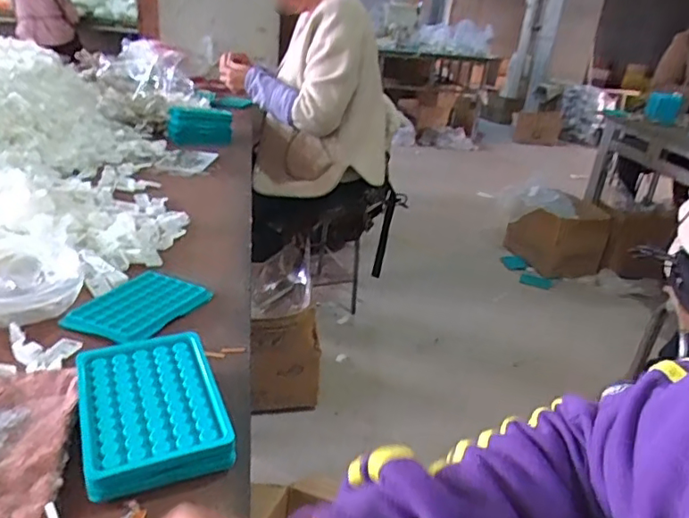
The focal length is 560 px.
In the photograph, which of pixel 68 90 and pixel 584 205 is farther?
pixel 584 205

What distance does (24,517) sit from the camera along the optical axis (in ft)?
1.103

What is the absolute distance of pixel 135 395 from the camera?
423mm

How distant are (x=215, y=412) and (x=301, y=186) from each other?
1.316m

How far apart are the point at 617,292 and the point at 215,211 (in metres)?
2.231

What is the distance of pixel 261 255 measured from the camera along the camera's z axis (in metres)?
1.981

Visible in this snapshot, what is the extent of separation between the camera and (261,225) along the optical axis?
1.865 m

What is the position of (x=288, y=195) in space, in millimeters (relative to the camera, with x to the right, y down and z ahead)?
(-169, -193, 1703)

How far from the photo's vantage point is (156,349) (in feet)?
1.542

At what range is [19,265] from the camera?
0.602 meters

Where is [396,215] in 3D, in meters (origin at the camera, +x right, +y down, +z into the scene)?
(0.249, -0.207, 2.683)

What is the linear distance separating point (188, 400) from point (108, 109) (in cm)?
103.6

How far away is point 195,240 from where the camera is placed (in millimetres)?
765

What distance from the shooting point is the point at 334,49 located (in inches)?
55.22

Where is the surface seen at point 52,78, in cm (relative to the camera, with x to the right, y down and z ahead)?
(-63.4, -39.2, 121.9)

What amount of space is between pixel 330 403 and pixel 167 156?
85.5 centimetres

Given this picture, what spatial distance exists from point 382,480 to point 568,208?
253.6 centimetres

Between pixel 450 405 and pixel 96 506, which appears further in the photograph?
pixel 450 405

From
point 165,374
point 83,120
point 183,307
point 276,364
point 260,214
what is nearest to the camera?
point 165,374

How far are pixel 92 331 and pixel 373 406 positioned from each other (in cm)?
121.6

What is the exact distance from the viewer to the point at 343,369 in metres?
1.766

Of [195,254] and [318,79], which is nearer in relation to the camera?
[195,254]

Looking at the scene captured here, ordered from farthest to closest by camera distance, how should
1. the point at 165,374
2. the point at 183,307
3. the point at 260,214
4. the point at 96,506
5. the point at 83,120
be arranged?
the point at 260,214
the point at 83,120
the point at 183,307
the point at 165,374
the point at 96,506
